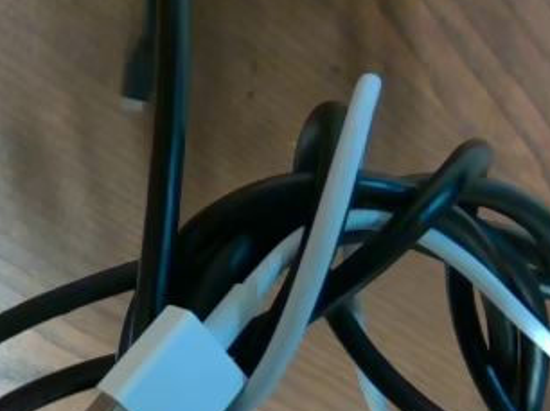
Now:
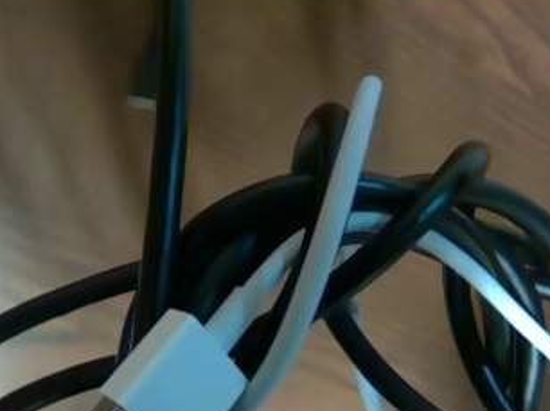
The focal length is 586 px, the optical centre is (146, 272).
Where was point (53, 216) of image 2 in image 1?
[99, 262]
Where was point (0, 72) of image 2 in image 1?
[72, 123]
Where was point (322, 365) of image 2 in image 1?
out of view
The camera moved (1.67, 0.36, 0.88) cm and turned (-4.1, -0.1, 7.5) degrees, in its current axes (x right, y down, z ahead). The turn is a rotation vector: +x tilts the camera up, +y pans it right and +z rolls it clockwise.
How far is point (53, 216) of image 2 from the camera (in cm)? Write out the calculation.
Match in image 1: (99, 262)
Lens distortion: small
Without the rotation = (99, 262) rotated by (4.1, 0.1, -7.5) degrees = (96, 226)
Disparity in x = 96 − 53 = 43 px
Pixels from centre = 96 − 146 = -50 px
Depth = (focal length × move right − pixels from centre × move ahead) ÷ disparity = (586 × 1.67 − (-50) × 0.88) ÷ 43 = (978.62 − (-44)) ÷ 43 = 1022.62 ÷ 43 = 23.8 cm
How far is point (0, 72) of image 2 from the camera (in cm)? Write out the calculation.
Match in image 1: (72, 123)
Lens distortion: small
Without the rotation = (72, 123) rotated by (4.1, 0.1, -7.5) degrees = (50, 89)
Disparity in x = 50 − 0 = 50 px
Pixels from centre = 50 − 146 = -96 px
Depth = (focal length × move right − pixels from centre × move ahead) ÷ disparity = (586 × 1.67 − (-96) × 0.88) ÷ 50 = (978.62 − (-84.48)) ÷ 50 = 1063.1 ÷ 50 = 21.3 cm
